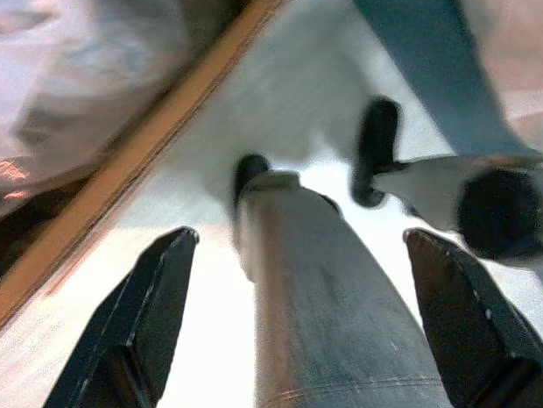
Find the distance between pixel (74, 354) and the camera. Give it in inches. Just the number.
2.6
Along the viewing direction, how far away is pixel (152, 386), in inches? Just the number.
3.0
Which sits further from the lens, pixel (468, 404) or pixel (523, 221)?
pixel (523, 221)
